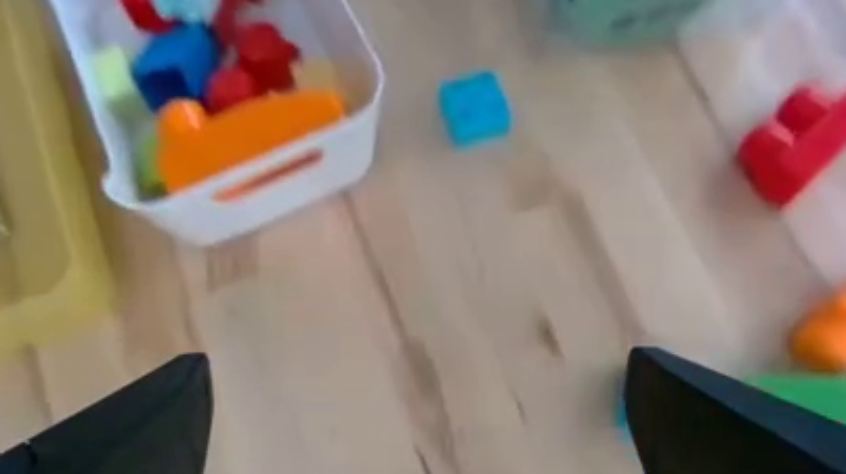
Which is horizontally closer to the image's left edge, the blue block @ (475, 105) or the red block @ (807, 131)?
Answer:
The blue block.
In image coordinates where x increases rightward, what sign, positive or negative, does the horizontal displacement from the blue block @ (475, 105) to the red block @ (807, 131) have?
Answer:
Positive.
